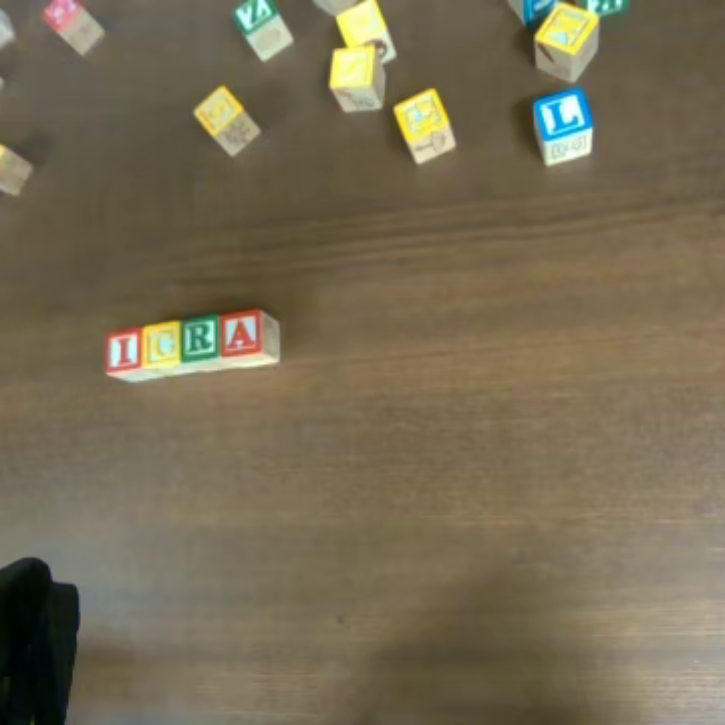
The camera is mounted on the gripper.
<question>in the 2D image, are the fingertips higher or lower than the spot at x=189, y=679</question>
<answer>higher</answer>
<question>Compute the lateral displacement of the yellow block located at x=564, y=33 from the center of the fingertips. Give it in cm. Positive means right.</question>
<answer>+11.9</answer>
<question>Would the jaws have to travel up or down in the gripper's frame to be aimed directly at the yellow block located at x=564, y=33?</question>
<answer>up</answer>
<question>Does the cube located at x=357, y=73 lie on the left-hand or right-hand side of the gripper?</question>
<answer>left</answer>
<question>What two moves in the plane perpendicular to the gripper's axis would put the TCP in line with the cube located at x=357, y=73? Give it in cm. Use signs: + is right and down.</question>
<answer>-1.7, -6.5</answer>
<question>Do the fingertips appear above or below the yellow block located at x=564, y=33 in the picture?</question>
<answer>below</answer>
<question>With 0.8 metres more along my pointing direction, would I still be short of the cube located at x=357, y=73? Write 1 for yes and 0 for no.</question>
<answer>0</answer>
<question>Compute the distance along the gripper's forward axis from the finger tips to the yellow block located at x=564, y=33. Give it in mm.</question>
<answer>400</answer>
